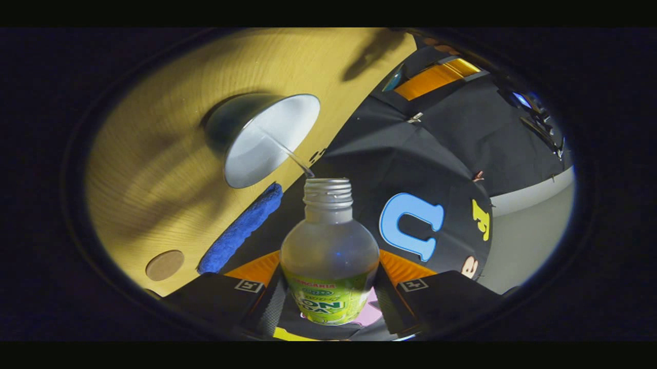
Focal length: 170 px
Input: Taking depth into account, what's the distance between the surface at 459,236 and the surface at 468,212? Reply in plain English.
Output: The distance separating the surface at 459,236 and the surface at 468,212 is roughly 0.13 m.
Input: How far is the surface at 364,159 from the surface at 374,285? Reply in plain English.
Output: The distance of the surface at 364,159 from the surface at 374,285 is about 0.58 m.
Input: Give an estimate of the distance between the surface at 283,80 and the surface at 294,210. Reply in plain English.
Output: The Euclidean distance from the surface at 283,80 to the surface at 294,210 measures 0.48 m.
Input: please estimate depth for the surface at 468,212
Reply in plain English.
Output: The surface at 468,212 is at a depth of 0.52 m.
